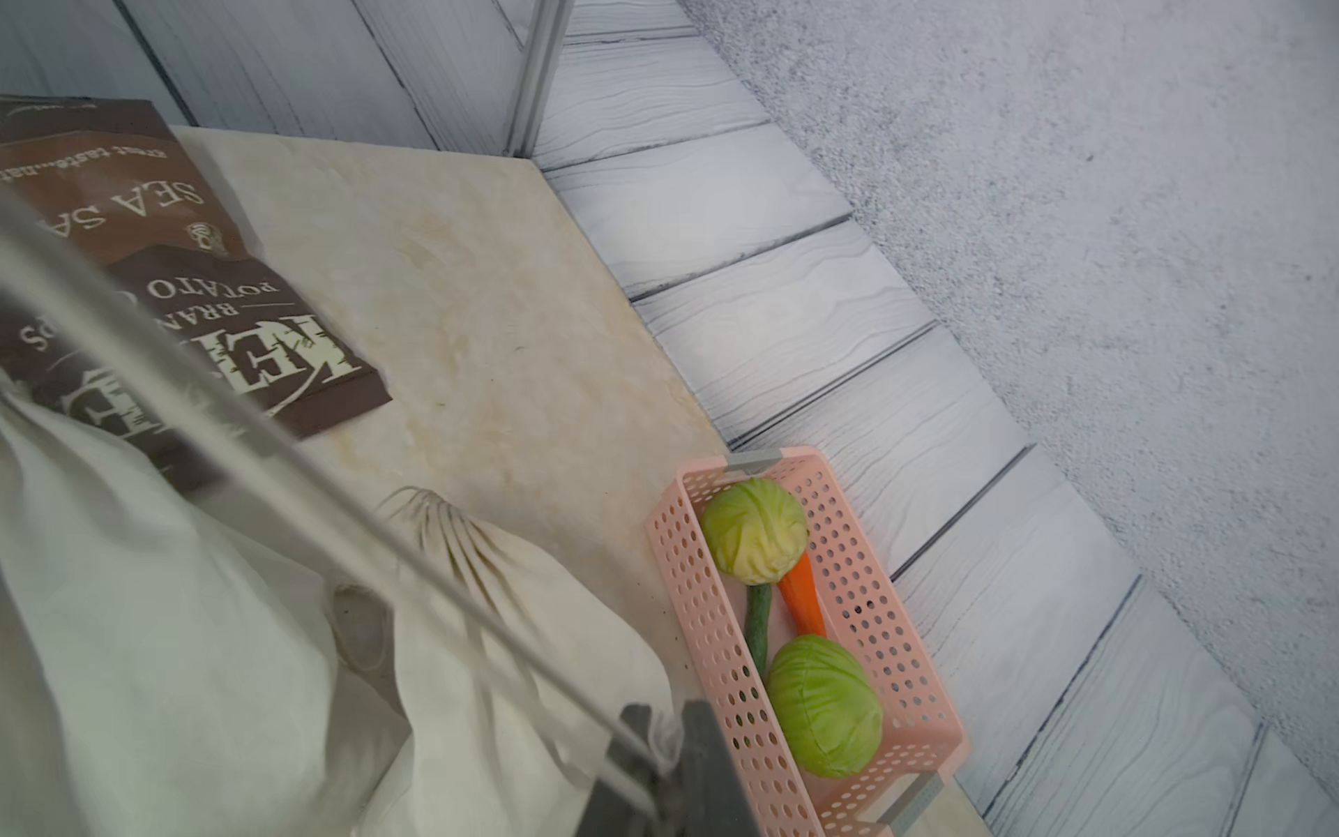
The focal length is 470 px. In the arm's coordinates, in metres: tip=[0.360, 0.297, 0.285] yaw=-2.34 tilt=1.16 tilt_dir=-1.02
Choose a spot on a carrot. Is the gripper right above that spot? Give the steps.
Carrot: pixel (797, 588)
Going straight down, the gripper lands at: (451, 776)
Offset right in the picture ≈ 0.281 m
Offset up in the picture ≈ 0.154 m
Picture right, in the arm's axes = (cos(yaw), sin(yaw)) = (cos(-2.34), sin(-2.34)) = (-0.696, -0.718)
Picture up, in the arm's axes = (-sin(yaw), cos(yaw)) = (0.718, -0.696)
Move = offset right × picture right + offset up × picture up = 0.281 × (-0.696, -0.718) + 0.154 × (0.718, -0.696) = (-0.085, -0.309) m
New position = tip + move = (0.360, 0.297) + (-0.085, -0.309) = (0.275, -0.012) m
Distance to move = √((-0.085)² + (-0.309)²) = 0.320 m
Lined up (within 0.02 m)? 0.320 ≥ 0.02, so no
